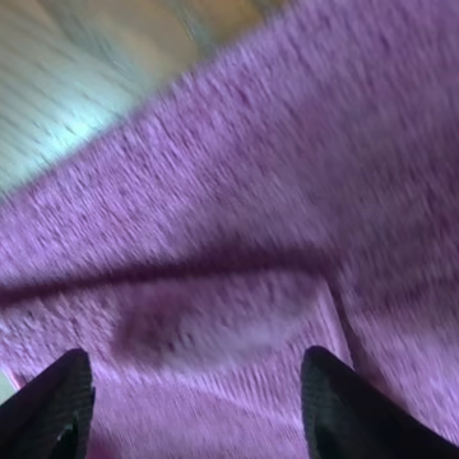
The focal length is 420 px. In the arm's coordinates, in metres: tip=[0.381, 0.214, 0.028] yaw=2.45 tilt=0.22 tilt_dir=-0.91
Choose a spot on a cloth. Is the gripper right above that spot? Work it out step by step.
Cloth: pixel (338, 202)
Where the gripper would land: (215, 302)
Error right in the image ≈ 0.031 m
Error up in the image ≈ 0.033 m
Image right, in the arm's axes = (cos(yaw), sin(yaw)) = (cos(2.45), sin(2.45)) = (-0.770, 0.638)
Image up, in the arm's axes = (-sin(yaw), cos(yaw)) = (-0.638, -0.770)
Move = error right × image right + error up × image up = 0.031 × (-0.770, 0.638) + 0.033 × (-0.638, -0.770) = (-0.045, -0.006) m
Target = tip + move = (0.381, 0.214) + (-0.045, -0.006) = (0.336, 0.208) m
Distance to move = √((-0.045)² + (-0.006)²) = 0.045 m
Lined up (within 0.02 m)? 0.045 ≥ 0.02, so no
